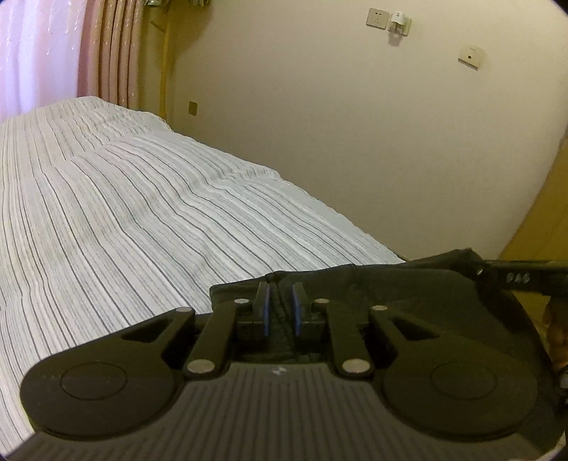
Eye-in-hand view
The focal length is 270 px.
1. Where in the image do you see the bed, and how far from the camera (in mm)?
(x=142, y=213), 267 millimetres
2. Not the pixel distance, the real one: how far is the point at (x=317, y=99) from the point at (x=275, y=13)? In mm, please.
~431 millimetres
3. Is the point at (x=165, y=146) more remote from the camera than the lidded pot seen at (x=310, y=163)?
I don't see the lidded pot anywhere in the frame.
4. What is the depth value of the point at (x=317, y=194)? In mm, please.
About 1151 millimetres from the camera.
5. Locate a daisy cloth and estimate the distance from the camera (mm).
I can't spot any daisy cloth.
